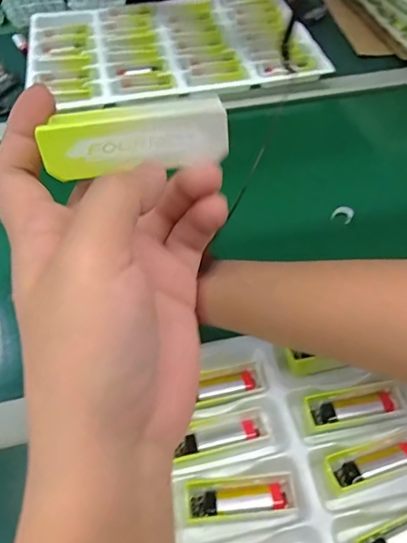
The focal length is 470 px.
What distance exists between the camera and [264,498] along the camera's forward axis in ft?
1.10

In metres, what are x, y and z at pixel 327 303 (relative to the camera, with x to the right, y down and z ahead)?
(0.082, 0.021, 0.307)

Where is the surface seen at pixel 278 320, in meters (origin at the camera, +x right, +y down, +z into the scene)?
(0.051, 0.034, 0.322)

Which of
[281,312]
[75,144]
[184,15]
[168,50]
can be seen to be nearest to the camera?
[75,144]

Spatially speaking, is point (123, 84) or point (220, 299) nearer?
point (220, 299)

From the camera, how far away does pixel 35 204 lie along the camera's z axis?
7.52 inches

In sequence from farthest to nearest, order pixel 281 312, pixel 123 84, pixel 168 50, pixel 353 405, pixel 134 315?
pixel 168 50
pixel 123 84
pixel 353 405
pixel 281 312
pixel 134 315

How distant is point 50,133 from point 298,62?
653 millimetres

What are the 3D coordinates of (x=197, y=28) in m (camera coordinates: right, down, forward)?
(-0.009, -0.418, 0.831)

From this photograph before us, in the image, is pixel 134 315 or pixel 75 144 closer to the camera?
pixel 134 315

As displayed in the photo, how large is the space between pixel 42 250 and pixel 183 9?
2.827 feet

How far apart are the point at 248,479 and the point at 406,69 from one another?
2.325ft

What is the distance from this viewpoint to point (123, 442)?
0.517 ft

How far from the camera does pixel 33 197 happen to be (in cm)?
19.5

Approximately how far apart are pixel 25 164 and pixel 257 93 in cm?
59.7

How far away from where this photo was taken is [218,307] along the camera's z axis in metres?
0.33

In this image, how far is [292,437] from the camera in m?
0.36

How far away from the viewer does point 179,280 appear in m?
0.21

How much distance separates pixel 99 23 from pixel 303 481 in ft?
2.76

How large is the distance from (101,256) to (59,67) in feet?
2.34

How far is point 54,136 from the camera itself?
0.20 m

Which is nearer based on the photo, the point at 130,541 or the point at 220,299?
the point at 130,541

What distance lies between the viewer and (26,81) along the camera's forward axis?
74.5 centimetres
